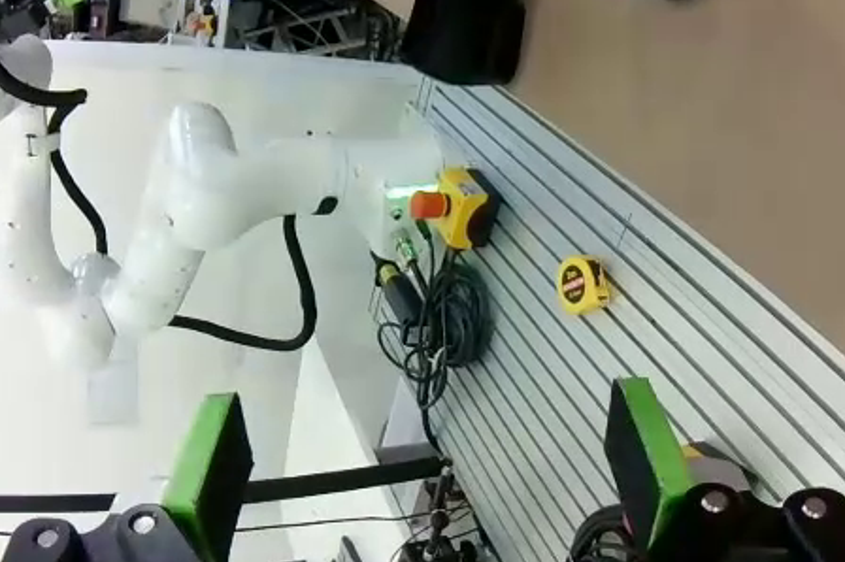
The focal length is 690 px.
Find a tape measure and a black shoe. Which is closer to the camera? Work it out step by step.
Tape measure: at (585, 289), depth ≈ 67.7 cm
Black shoe: at (463, 38), depth ≈ 55.1 cm
Depths: 55.1 < 67.7
Answer: black shoe
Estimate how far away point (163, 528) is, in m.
0.090
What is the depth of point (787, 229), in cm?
33.7
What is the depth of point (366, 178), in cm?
93.8
